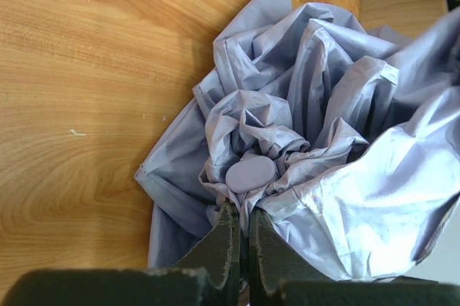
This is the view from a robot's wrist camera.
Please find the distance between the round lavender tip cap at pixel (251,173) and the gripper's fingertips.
18 mm
